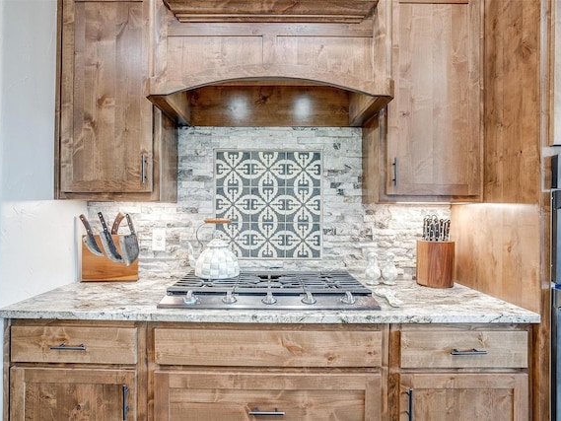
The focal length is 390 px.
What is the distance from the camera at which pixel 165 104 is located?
1767 millimetres

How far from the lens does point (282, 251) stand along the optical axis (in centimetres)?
226

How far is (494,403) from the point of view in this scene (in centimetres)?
152

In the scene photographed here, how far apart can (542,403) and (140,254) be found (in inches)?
78.6

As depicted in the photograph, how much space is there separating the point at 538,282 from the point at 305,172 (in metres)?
1.23

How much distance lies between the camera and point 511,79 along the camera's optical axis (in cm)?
166

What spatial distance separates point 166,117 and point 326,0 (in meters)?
0.93

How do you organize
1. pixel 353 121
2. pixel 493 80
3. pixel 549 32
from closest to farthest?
pixel 549 32 < pixel 493 80 < pixel 353 121

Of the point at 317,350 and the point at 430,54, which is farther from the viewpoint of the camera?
the point at 430,54

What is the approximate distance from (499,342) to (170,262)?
5.42ft

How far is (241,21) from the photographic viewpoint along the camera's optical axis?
1.69 m

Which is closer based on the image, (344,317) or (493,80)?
(344,317)

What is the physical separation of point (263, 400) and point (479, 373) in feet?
2.75

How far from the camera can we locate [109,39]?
1.83 meters

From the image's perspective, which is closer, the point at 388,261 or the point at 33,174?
the point at 33,174

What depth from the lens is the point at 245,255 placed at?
2.25m

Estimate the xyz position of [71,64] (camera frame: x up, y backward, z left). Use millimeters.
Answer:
(696, -1832, 997)

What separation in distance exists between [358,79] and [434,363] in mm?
1170

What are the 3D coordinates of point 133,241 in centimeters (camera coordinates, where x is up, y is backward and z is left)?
(-16, -206, 78)

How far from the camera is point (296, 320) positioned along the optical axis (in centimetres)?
149

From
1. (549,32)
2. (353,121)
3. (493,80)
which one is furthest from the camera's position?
(353,121)

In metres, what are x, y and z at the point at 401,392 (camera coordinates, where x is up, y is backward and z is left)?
(-0.70, -1.51, -0.46)

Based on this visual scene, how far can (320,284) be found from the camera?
1.86m
